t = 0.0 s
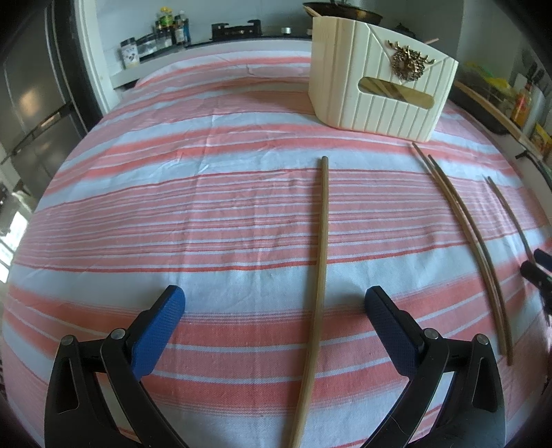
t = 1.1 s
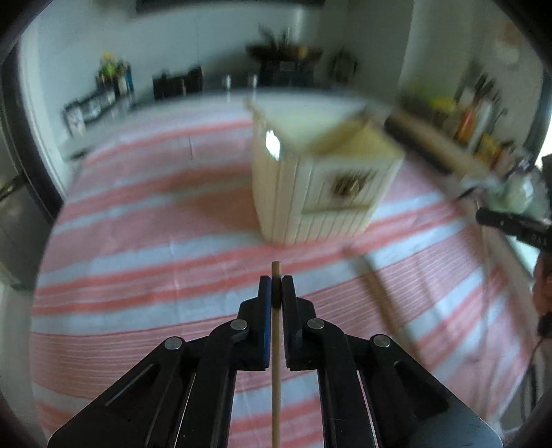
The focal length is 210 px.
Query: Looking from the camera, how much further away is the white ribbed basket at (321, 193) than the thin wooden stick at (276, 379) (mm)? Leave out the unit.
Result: 100
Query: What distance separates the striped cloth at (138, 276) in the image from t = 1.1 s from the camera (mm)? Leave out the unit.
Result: 221
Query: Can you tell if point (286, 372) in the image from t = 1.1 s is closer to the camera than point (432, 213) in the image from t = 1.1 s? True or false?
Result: True
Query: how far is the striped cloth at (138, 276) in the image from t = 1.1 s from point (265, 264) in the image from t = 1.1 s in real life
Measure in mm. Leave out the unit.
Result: 161
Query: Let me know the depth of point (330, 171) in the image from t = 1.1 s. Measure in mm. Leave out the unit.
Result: 189
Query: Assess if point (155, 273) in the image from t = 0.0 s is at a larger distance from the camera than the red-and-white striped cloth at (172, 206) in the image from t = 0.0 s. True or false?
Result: False
